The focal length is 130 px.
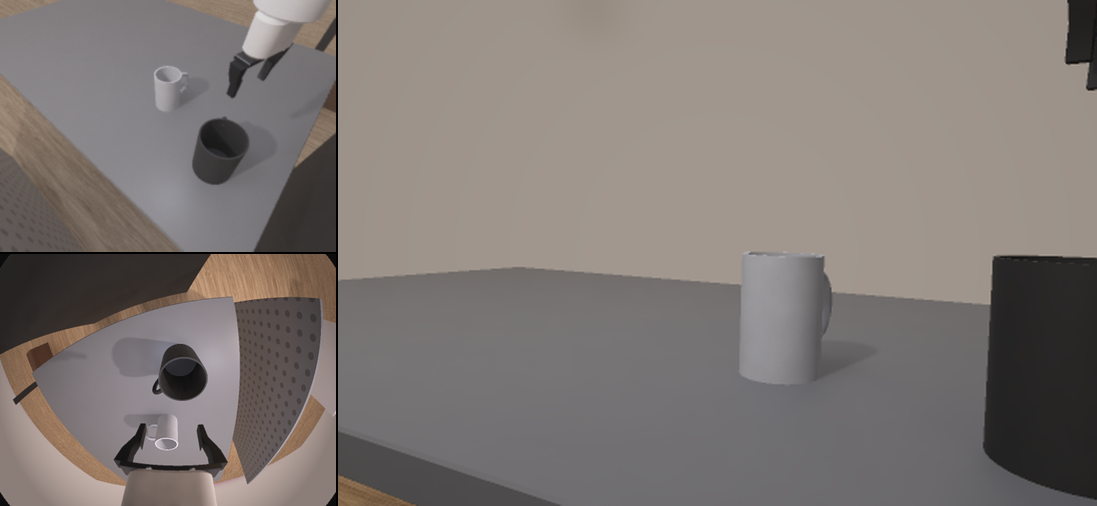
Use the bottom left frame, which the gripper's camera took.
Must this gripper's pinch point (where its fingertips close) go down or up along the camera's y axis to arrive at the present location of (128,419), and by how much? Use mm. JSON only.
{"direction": "down", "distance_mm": 91}

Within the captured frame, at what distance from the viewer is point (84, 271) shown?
0.564 ft

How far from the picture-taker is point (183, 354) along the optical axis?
0.216 meters

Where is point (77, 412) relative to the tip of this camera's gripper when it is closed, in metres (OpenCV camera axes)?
(-0.404, 0.084, 0.300)

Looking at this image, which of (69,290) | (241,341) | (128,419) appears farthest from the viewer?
(241,341)

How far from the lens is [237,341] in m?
0.290

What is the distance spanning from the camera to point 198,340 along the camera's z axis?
0.296 meters

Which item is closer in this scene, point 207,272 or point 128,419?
point 128,419

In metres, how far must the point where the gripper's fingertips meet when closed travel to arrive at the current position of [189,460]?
0.590

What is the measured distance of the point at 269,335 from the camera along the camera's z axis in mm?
388

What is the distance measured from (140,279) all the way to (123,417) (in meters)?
0.543

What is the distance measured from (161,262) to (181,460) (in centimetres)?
86.3

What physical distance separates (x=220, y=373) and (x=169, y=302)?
2.781 feet

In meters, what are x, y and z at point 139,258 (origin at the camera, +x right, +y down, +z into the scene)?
(-0.077, -0.326, 0.220)

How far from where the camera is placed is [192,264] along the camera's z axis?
0.319m

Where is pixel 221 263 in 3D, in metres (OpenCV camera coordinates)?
(0.465, -1.012, 0.684)

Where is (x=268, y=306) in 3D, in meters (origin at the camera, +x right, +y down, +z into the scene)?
(0.401, -0.296, 0.327)

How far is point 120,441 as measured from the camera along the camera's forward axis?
20.12 inches

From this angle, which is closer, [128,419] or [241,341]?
[128,419]

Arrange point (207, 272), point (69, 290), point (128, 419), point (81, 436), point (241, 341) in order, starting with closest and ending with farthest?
point (69, 290)
point (128, 419)
point (81, 436)
point (241, 341)
point (207, 272)

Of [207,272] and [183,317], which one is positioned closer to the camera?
[183,317]

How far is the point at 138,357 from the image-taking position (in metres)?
0.323

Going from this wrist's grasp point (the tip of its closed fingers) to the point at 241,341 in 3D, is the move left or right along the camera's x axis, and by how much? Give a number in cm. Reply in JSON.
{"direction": "right", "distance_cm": 45.8}

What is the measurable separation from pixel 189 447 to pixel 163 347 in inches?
17.98

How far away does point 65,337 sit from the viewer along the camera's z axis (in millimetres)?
1025

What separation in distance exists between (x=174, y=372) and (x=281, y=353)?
0.434m

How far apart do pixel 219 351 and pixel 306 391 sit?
349mm
